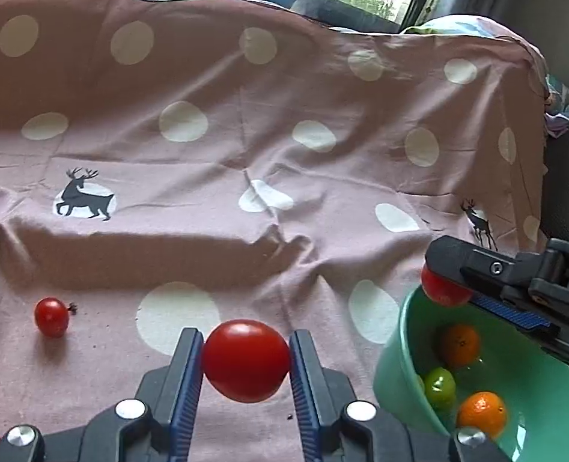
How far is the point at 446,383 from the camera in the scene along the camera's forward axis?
10.18 inches

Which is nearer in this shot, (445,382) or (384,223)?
(445,382)

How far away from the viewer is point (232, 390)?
10.6 centimetres

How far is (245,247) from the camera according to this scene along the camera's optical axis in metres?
0.320

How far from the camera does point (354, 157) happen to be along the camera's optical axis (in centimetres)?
56.6

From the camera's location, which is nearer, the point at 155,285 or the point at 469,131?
the point at 155,285

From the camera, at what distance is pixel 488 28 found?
2.130 feet

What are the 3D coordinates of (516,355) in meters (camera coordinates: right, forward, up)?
(0.233, 0.298, -0.118)

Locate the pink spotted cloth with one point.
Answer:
(190, 216)

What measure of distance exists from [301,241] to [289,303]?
6.7 cm

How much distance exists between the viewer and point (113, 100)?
0.462 metres

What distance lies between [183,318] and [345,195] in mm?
295

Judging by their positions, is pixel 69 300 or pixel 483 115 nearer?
pixel 69 300

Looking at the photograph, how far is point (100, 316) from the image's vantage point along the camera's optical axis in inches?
9.91

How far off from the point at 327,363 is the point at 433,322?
126 mm

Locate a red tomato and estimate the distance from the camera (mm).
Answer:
(245, 360), 106 mm

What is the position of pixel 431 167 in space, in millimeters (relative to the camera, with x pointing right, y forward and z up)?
(252, 590, 110)

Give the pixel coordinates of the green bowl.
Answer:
(544, 432)

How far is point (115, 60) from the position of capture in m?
0.463

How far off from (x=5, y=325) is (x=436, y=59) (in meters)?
0.770
